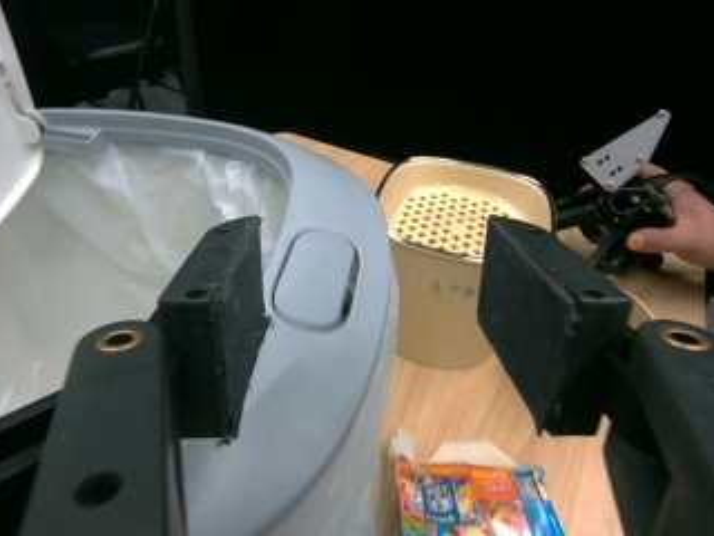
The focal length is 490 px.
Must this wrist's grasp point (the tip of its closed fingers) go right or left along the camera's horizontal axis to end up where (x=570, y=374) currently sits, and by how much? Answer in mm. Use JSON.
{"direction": "right", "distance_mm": 29}

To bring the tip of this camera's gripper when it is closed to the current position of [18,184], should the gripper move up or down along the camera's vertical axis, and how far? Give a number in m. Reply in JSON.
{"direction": "up", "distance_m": 0.039}

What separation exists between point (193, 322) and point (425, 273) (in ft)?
0.974

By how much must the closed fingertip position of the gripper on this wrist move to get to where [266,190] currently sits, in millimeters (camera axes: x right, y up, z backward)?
(-45, 35, -92)

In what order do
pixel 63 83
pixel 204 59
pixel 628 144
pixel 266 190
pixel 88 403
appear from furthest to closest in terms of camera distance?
pixel 63 83
pixel 204 59
pixel 628 144
pixel 266 190
pixel 88 403

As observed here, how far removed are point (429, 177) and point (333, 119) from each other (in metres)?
1.011

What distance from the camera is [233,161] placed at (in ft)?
0.690

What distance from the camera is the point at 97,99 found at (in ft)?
6.665

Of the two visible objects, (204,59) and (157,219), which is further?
(204,59)

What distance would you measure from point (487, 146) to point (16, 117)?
1084 mm

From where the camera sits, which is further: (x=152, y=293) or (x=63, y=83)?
(x=63, y=83)

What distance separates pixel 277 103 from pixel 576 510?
4.600 feet

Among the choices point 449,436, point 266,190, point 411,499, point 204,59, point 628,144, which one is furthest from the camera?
point 204,59

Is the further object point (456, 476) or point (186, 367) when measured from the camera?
point (456, 476)

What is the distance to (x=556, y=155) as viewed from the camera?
108.3 cm

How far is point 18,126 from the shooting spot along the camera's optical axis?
0.202m

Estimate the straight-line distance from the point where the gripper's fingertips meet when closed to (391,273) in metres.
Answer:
0.041

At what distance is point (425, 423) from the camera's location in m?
0.388

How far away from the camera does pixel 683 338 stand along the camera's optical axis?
0.241 ft

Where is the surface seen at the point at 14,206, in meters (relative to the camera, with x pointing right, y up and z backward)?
(-0.146, 0.026, -0.200)

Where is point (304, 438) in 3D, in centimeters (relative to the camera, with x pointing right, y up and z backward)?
(-1.2, -3.7, -10.6)

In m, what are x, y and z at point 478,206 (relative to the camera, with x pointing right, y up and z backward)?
(0.110, 0.056, -0.445)

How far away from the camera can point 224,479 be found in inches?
3.78

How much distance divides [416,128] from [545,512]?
1.066m

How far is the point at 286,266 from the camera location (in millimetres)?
139

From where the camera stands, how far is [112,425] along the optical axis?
57mm

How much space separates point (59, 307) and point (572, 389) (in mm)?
260
